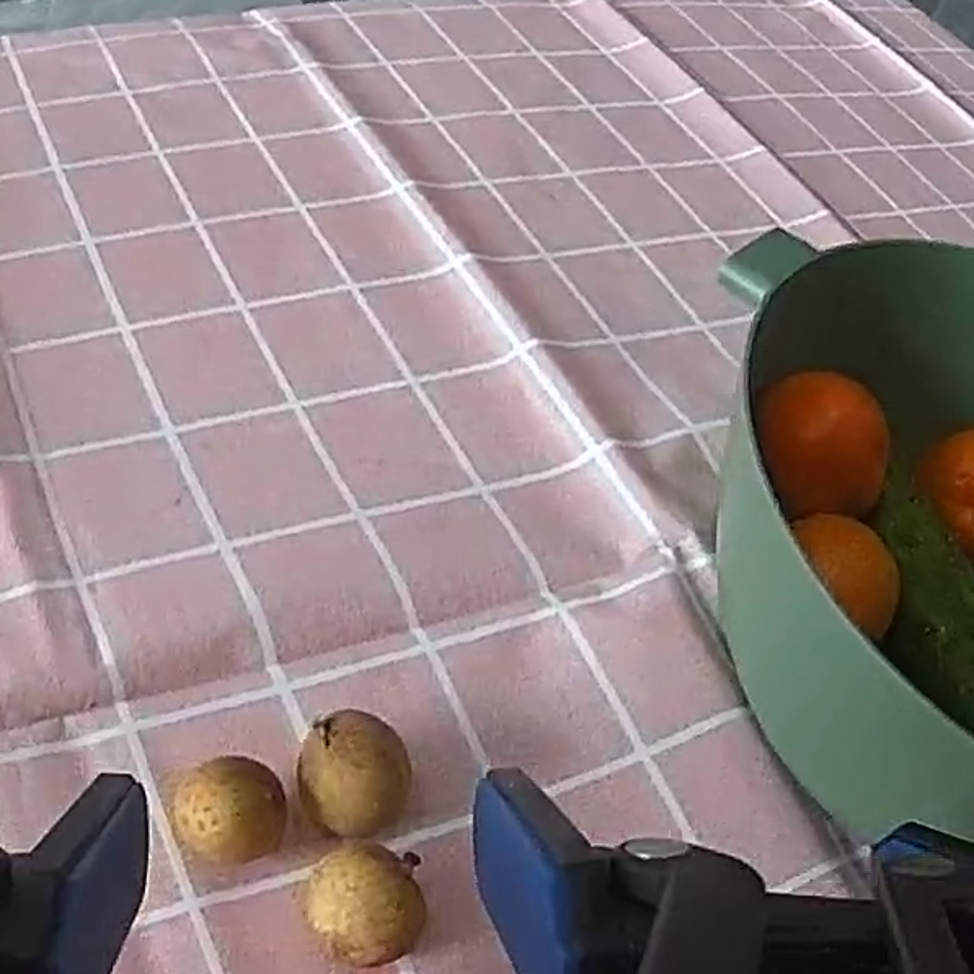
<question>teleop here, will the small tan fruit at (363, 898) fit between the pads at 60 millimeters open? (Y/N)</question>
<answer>Y.</answer>
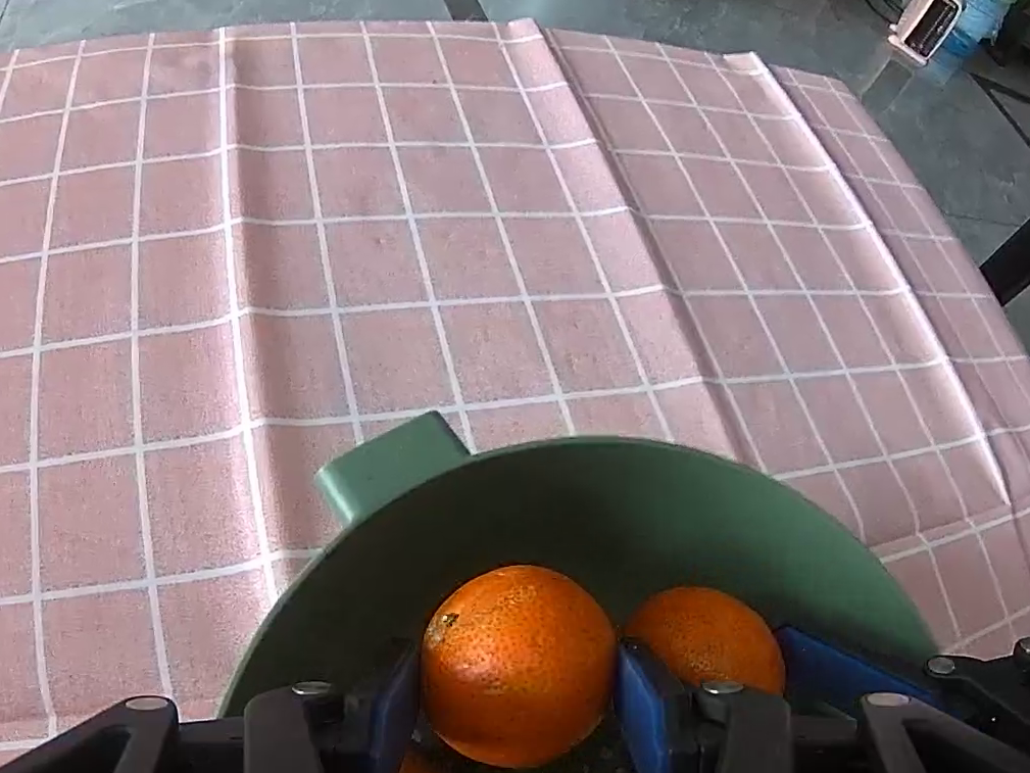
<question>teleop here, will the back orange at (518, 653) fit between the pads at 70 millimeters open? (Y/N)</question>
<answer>Y.</answer>
